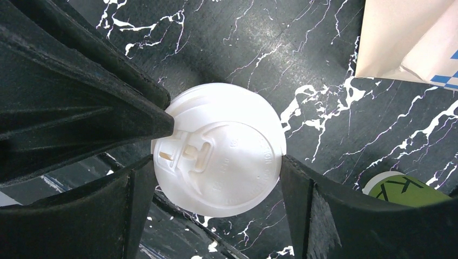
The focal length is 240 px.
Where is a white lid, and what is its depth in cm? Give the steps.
Location: (218, 157)
Opposite edges: (193, 211), (245, 89)
Apparent span = √((245 - 193)² + (211 - 89)²) = 133 px
Real span ≈ 8.5 cm
Depth = focal length · real span / apparent span = 240 · 8.5 / 133 = 15.3 cm
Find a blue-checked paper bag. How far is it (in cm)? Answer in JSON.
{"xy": [409, 32], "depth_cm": 18.6}
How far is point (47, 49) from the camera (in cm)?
7.2
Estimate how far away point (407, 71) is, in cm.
17.2
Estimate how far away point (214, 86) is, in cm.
13.9
